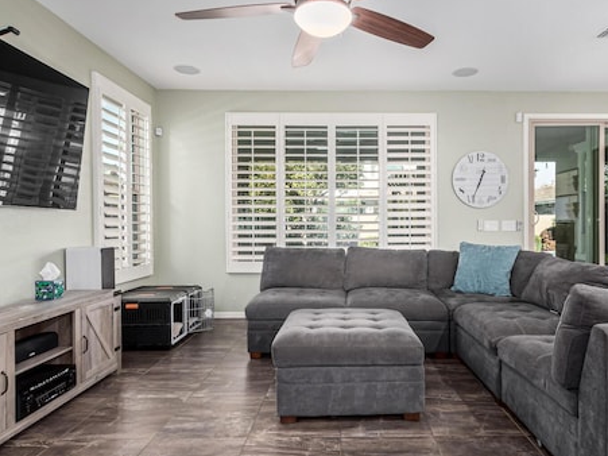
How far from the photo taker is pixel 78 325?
2.96m

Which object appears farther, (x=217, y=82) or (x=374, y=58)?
(x=217, y=82)

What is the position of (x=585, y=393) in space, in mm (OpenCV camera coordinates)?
(1148, 673, 1630)

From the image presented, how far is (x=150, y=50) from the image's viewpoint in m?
3.99

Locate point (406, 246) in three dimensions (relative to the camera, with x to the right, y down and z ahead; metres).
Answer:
(1.23, 0.22, 4.95)

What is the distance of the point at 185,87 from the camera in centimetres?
505

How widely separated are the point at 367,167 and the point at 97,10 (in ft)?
9.74

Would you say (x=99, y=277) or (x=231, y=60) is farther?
(x=231, y=60)

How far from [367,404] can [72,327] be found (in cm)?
198

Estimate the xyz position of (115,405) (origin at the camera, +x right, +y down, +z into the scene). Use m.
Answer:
(-1.20, 1.14, 2.87)

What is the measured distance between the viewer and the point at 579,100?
4775 mm

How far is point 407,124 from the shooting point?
493 cm

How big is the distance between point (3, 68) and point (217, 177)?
264cm

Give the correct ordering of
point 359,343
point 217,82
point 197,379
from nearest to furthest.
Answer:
1. point 359,343
2. point 197,379
3. point 217,82

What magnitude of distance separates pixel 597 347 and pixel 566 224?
4020 mm

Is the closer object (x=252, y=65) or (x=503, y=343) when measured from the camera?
(x=503, y=343)

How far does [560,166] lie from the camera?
193 inches

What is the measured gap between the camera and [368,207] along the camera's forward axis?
4.97m

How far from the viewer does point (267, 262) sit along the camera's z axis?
4.44 meters

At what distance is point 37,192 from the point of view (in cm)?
307

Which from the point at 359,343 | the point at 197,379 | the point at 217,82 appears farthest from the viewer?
the point at 217,82

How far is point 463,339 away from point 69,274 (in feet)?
10.3

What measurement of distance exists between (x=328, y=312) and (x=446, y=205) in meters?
2.48
